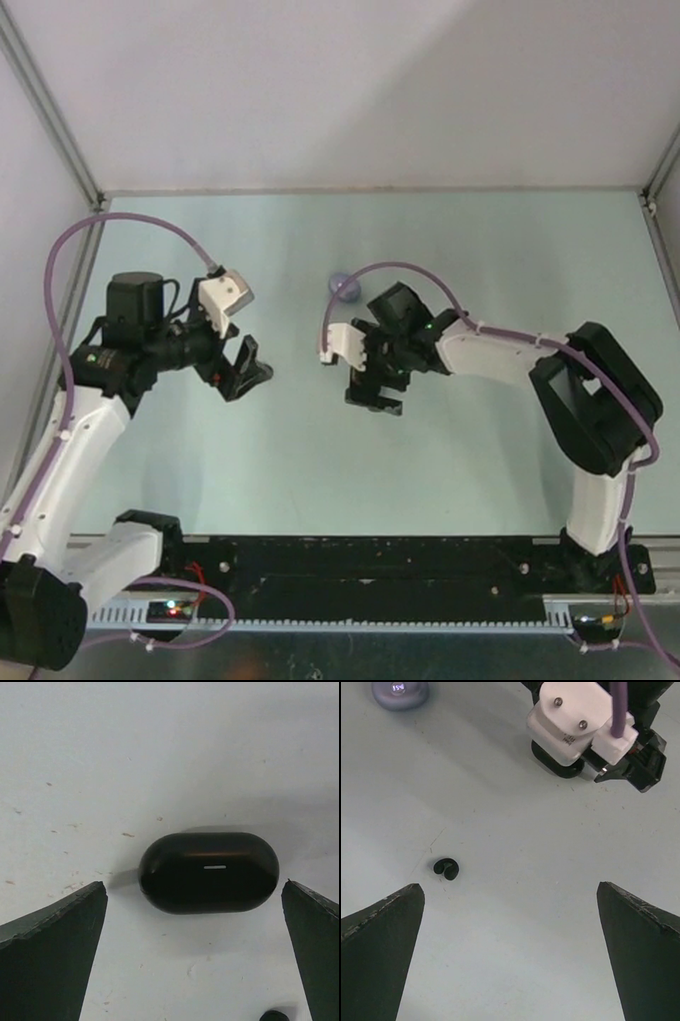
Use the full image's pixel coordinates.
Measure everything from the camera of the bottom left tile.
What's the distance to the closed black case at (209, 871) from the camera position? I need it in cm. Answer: 13.6 cm.
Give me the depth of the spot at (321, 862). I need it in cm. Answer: 16.0 cm.
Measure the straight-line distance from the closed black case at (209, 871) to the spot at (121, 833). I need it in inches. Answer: 1.9 in.
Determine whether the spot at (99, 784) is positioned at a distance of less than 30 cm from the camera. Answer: Yes.
